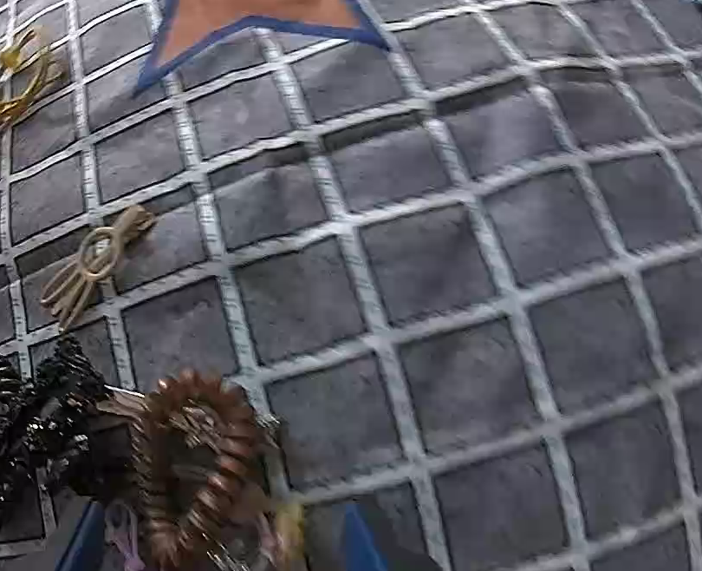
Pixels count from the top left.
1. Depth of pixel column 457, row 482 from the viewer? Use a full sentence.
Pixel column 457, row 482 appears at a camera distance of 0.15m.
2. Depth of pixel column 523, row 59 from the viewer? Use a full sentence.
Pixel column 523, row 59 appears at a camera distance of 0.19m.
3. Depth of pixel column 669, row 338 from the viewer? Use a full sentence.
Pixel column 669, row 338 appears at a camera distance of 0.15m.
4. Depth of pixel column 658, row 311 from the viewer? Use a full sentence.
Pixel column 658, row 311 appears at a camera distance of 0.16m.
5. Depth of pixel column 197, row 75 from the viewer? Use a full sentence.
Pixel column 197, row 75 appears at a camera distance of 0.20m.
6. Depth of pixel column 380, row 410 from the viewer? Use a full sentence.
Pixel column 380, row 410 appears at a camera distance of 0.16m.
